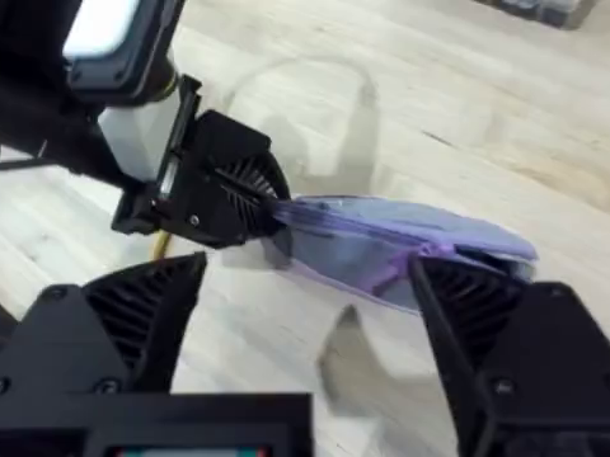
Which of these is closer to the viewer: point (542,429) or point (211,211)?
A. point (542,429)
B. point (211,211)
A
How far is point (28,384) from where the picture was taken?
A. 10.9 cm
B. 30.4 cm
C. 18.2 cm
A
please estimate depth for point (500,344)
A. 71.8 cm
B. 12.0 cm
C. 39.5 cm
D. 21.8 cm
B
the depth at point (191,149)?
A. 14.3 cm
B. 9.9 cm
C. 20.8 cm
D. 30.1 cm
D
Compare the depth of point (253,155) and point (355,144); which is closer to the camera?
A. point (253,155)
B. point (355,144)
A
